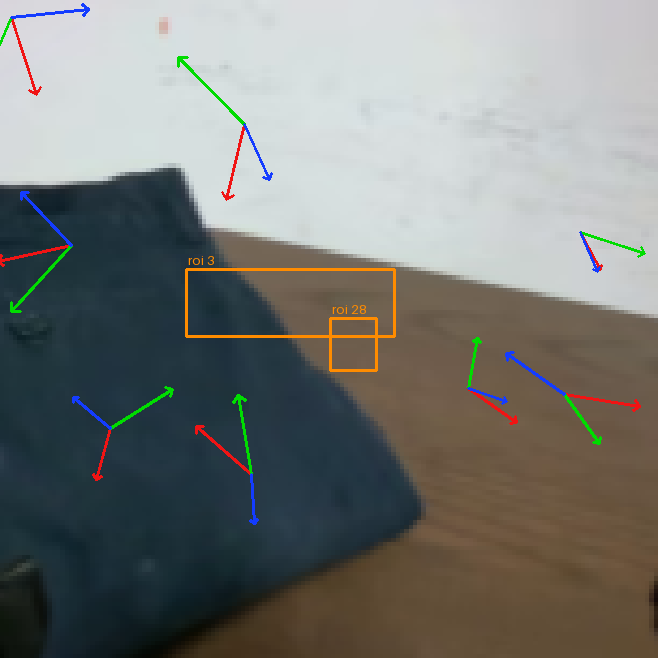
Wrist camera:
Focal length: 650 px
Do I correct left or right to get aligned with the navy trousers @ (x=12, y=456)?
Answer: Left
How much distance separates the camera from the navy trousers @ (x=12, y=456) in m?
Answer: 0.220 meters
